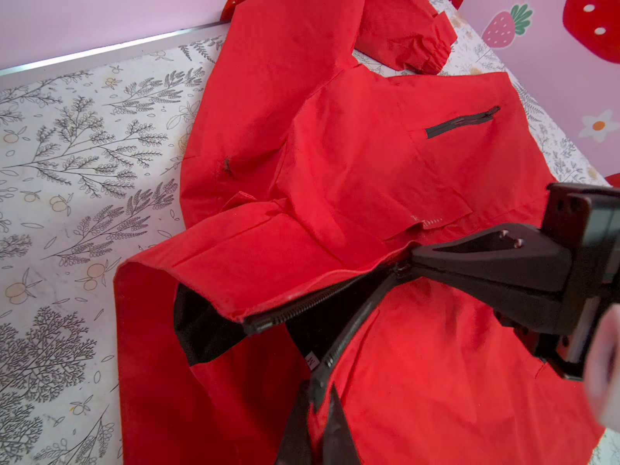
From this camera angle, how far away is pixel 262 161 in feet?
0.876

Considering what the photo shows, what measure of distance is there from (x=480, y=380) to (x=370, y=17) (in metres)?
0.436

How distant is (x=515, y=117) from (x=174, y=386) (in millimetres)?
513

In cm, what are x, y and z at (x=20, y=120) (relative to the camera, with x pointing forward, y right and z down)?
(24.0, -25.0, -9.1)

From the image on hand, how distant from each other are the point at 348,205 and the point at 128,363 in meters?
0.213

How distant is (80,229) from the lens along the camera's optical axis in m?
0.222

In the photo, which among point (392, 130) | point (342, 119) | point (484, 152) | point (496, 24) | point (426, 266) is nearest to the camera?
point (426, 266)

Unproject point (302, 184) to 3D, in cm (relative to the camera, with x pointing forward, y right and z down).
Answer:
(23.2, -0.7, -3.9)

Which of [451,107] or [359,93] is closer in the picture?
[359,93]

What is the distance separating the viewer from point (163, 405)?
188 millimetres

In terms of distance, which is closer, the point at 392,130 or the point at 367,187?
the point at 367,187

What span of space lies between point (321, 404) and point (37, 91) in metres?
0.350

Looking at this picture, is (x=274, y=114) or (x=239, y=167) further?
(x=274, y=114)

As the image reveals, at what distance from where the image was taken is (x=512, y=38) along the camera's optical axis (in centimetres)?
54.9

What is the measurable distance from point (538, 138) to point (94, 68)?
26.22 inches

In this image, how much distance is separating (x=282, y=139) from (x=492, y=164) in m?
0.281

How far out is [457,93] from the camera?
1.192ft

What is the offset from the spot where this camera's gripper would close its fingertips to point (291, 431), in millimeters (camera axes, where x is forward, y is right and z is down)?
(-26, -9, -3)

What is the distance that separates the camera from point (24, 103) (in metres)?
0.245

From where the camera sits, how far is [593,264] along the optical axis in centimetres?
11.3

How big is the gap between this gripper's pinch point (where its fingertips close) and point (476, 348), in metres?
0.215

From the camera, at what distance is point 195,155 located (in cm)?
25.6

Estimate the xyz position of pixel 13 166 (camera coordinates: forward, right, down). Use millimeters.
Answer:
(226, -242, -51)

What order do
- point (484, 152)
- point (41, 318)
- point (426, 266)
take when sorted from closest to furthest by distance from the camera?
point (426, 266) → point (41, 318) → point (484, 152)

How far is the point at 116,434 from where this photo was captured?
7.25 inches

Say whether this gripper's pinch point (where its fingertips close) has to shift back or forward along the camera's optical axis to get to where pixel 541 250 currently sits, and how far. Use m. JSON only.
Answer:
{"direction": "forward", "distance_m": 0.033}

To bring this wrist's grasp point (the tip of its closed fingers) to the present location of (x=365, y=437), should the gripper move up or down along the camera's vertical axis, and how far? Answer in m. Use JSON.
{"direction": "down", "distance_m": 0.087}
